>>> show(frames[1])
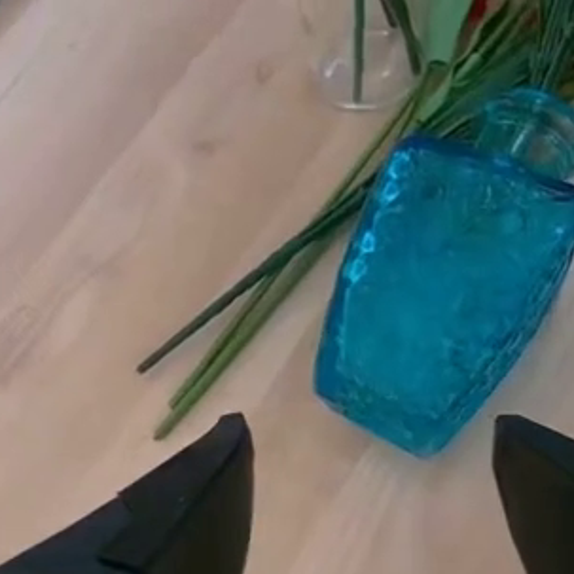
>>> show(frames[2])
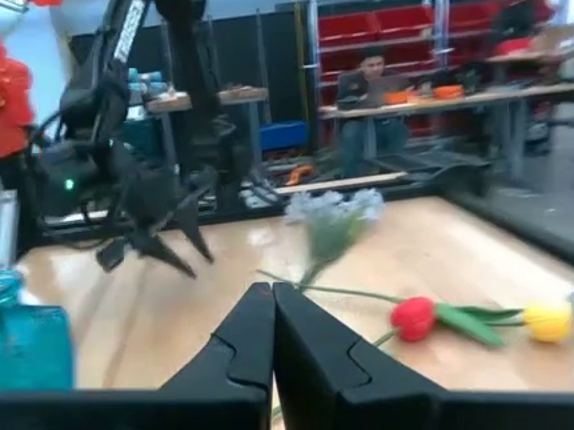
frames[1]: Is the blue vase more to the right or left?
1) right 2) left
1) right
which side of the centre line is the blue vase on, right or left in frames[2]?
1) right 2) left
2) left
